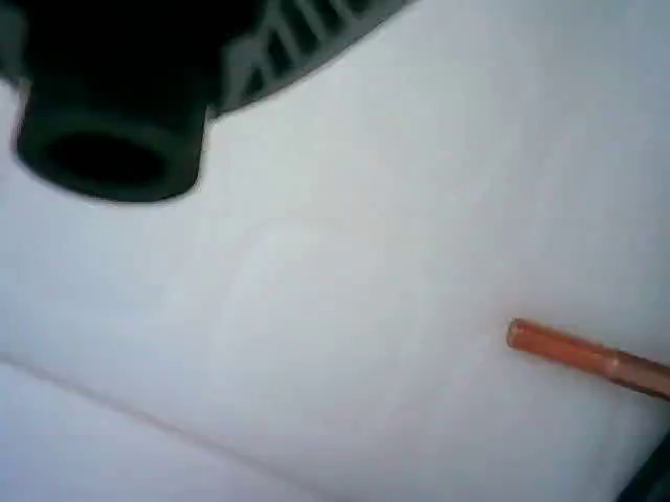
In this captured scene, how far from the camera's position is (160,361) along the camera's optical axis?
29.1cm

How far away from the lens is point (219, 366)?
29.3cm

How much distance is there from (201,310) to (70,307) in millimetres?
78

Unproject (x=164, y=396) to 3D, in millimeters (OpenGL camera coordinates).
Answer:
(-100, -93, -290)

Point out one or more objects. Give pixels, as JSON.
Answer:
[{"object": "bolt", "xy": [586, 354]}, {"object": "black sleeve", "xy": [109, 145]}]

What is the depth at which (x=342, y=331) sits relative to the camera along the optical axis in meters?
0.300

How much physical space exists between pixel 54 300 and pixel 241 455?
14.7cm

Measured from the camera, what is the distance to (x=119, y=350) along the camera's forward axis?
0.949 feet

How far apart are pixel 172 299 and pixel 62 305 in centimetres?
6.5

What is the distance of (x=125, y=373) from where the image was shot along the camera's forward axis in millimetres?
289

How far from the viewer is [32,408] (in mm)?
283

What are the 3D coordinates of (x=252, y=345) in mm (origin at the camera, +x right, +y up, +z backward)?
(-47, -64, -296)

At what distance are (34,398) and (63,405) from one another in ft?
0.057

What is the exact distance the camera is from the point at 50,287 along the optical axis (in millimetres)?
289

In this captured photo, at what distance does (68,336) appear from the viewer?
0.288 m
